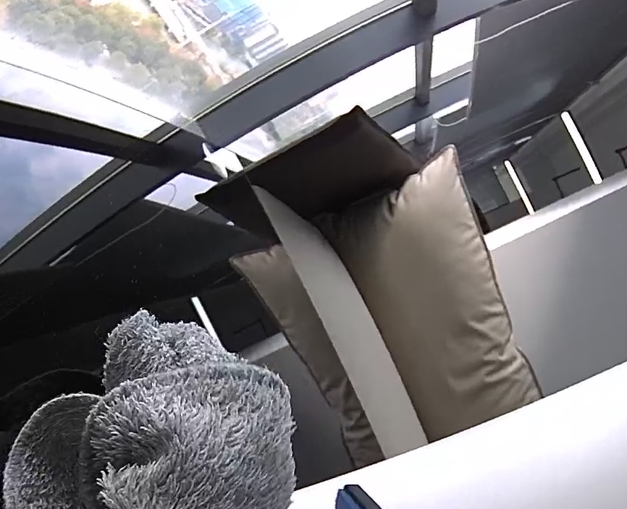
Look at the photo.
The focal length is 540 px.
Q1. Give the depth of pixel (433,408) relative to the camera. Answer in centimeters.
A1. 121.2 cm

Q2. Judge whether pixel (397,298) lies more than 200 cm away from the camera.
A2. No

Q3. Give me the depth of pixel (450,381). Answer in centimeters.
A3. 119.9 cm

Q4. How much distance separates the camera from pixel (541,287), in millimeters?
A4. 1828 mm

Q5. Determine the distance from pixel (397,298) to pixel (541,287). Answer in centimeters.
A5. 87.0 cm

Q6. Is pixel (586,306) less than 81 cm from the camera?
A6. No

